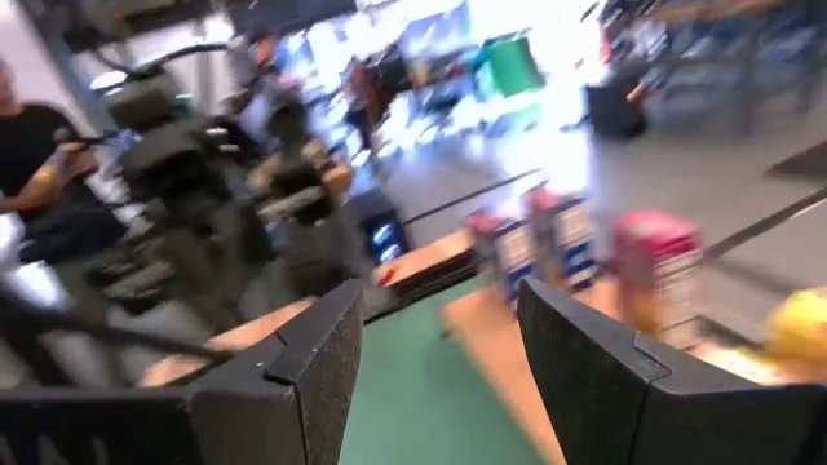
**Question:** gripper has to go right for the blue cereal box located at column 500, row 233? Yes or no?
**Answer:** yes

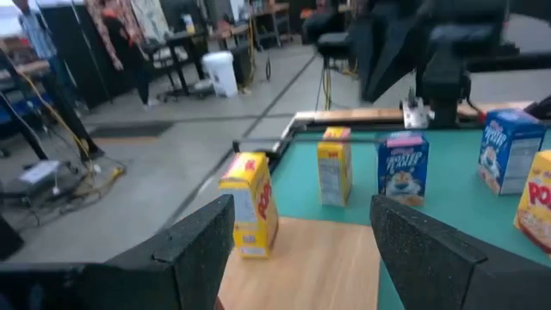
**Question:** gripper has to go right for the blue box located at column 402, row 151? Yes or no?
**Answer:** yes

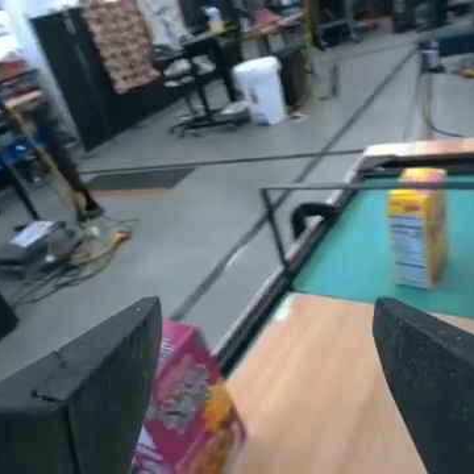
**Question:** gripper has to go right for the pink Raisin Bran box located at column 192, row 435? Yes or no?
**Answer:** no

